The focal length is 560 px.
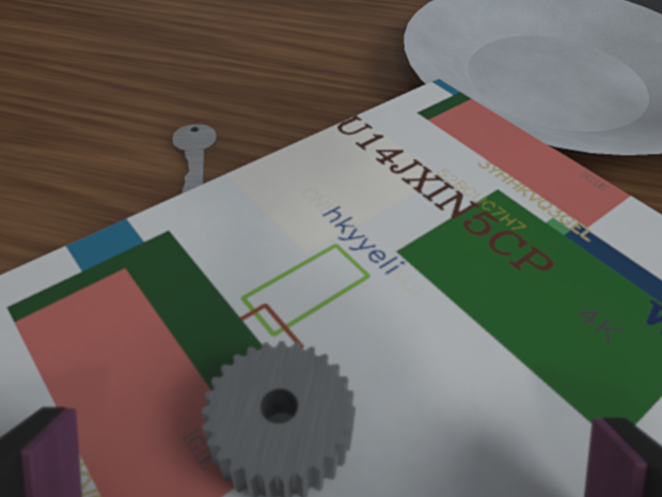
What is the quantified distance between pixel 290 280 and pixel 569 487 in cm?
8.4

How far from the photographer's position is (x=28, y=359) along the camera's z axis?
0.136m

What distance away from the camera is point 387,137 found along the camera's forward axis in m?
0.200

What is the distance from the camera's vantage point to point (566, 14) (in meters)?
0.318

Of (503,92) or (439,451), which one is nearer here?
(439,451)

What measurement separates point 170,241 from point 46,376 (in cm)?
4.9

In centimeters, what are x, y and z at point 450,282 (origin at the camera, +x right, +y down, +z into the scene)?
(3.3, 1.0, 15.6)

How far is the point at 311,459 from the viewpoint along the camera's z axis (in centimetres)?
11.0

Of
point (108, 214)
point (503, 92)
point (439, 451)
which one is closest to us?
point (439, 451)

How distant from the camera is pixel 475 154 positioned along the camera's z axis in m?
0.195

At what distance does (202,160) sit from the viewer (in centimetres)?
23.5

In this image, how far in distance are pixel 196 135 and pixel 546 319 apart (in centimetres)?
16.7

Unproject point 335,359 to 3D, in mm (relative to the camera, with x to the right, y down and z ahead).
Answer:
(1, 28, 139)

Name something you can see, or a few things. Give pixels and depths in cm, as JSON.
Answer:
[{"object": "key", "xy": [194, 151], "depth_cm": 23.9}, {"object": "book", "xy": [388, 278], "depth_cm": 15.6}, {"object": "gear", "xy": [286, 444], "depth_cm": 11.2}, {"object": "plate", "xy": [555, 65], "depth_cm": 29.4}]

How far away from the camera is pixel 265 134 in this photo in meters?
0.253

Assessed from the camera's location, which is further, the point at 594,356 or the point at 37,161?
the point at 37,161

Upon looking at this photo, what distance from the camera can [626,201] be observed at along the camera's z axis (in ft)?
0.594
